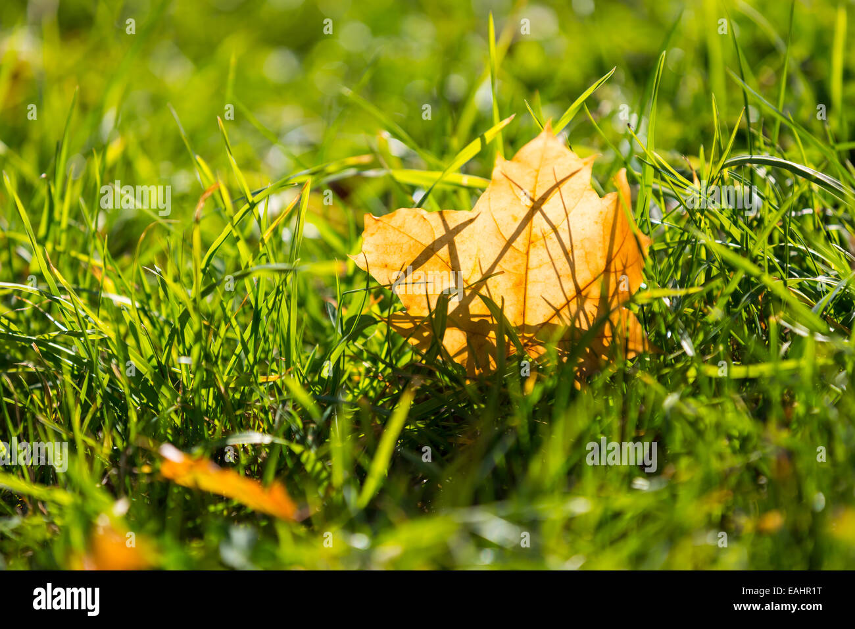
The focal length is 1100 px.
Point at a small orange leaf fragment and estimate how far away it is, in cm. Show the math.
Pixel: (225, 483)
Edges: (160, 454), (295, 510)
Span in pixels = sqrt((295 - 160)**2 + (510 - 454)**2) = 146 px
True span ~ 4.6 cm
Distance = focal length * true span / span in pixels = 1100 * 4.6 / 146 = 34.7 cm
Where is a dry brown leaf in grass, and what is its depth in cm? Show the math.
Pixel: (517, 261)
Edges: (364, 269), (648, 243)
Span in pixels = sqrt((648 - 364)**2 + (269 - 243)**2) = 285 px
True span ~ 10.3 cm
Distance = focal length * true span / span in pixels = 1100 * 10.3 / 285 = 39.8 cm
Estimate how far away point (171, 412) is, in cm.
39.8
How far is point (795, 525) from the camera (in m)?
0.332
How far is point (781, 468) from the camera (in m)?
0.338
